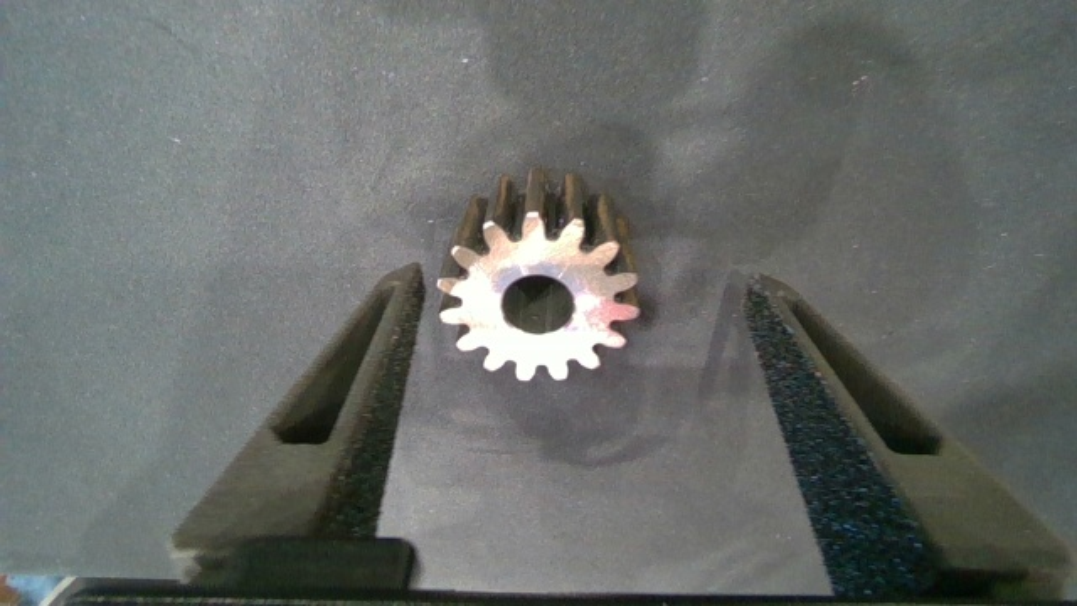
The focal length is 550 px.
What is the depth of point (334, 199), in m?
0.126
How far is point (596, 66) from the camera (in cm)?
10.9
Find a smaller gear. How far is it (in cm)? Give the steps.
Location: (525, 312)
Edges: (439, 280), (632, 269)
Apparent span = √((632 - 439)² + (280 - 269)²) = 193 px
Actual span ≈ 3.8 cm
Depth = focal length × actual span / apparent span = 550 × 3.8 / 193 = 10.8 cm
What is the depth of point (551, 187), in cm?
12.2
